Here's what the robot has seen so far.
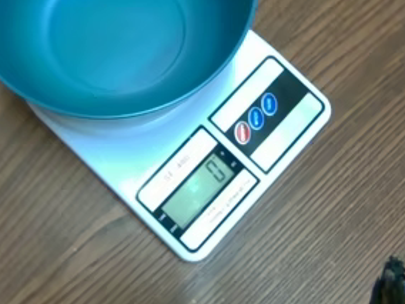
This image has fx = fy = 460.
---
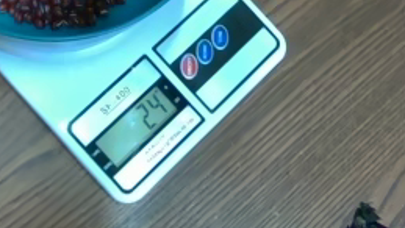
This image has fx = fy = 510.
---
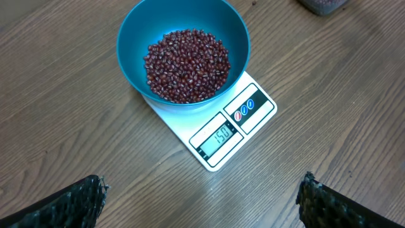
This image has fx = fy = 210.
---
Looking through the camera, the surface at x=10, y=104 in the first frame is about 332 millimetres away.
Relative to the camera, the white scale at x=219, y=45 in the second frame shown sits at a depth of 331 millimetres.
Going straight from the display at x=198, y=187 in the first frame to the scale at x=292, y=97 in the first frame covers 93 millimetres.
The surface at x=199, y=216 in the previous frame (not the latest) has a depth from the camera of 328 millimetres.
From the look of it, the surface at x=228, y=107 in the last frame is 320 millimetres from the camera.
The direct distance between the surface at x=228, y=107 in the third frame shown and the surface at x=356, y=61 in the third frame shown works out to 268 millimetres.
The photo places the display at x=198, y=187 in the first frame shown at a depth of 313 millimetres.
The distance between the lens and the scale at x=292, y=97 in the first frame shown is 334 millimetres.
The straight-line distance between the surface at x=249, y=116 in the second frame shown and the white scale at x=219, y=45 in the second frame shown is 51 millimetres.
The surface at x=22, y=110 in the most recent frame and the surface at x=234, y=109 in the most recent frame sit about 339 millimetres from each other.
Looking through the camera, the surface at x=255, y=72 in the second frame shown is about 337 millimetres away.
